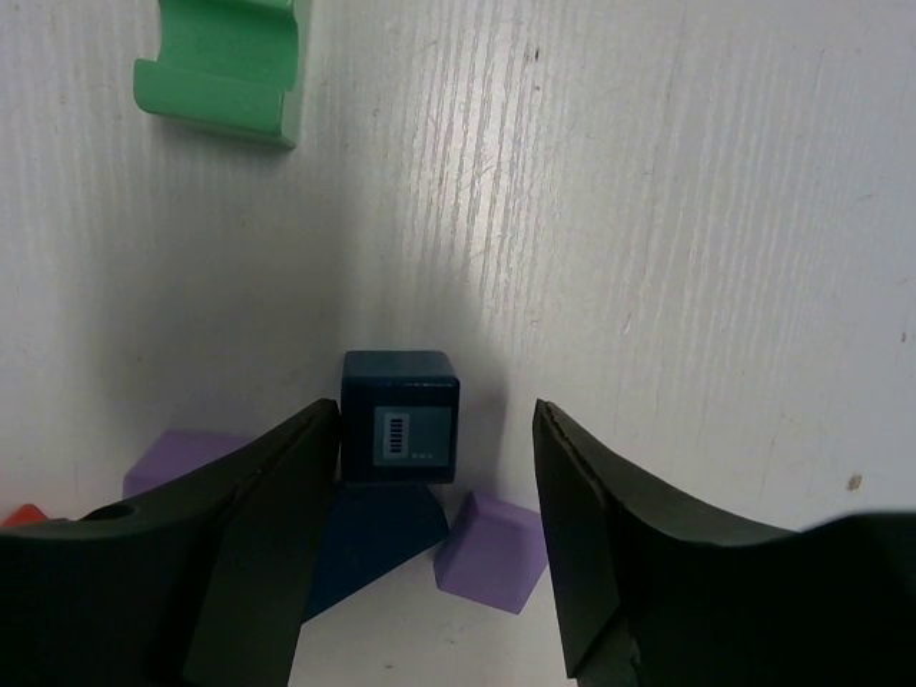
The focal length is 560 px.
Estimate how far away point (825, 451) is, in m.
0.20
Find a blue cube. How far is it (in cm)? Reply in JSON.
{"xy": [398, 394], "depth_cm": 13.9}
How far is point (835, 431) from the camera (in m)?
0.20
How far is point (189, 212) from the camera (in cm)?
14.8
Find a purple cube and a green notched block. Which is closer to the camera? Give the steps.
Purple cube: at (491, 561), depth ≈ 17.2 cm
Green notched block: at (226, 70), depth ≈ 12.2 cm
Compare the depths: 12.2 < 17.2
Answer: green notched block
